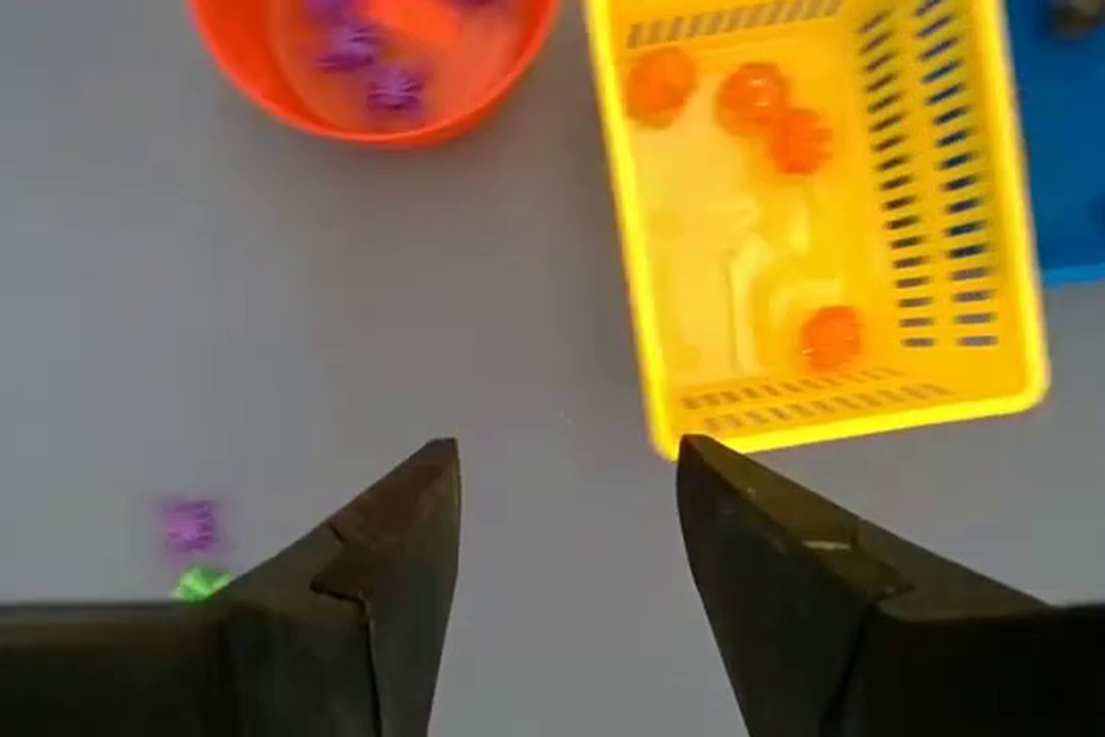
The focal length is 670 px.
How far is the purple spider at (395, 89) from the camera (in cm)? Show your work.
True span ≈ 1.9 cm
Edge pixels: (369, 89), (422, 89)
Apparent span = 422 − 369 = 53 px
Depth = focal length × true span / apparent span = 670 × 1.9 / 53 = 24.0 cm
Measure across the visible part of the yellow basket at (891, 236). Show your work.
True span ≈ 11.4 cm
Edge pixels: (622, 232), (1021, 179)
Apparent span = √((1021 − 622)² + (232 − 179)²) = 403 px
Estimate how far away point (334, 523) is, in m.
0.077
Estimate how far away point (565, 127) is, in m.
0.244
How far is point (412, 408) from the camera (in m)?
0.246
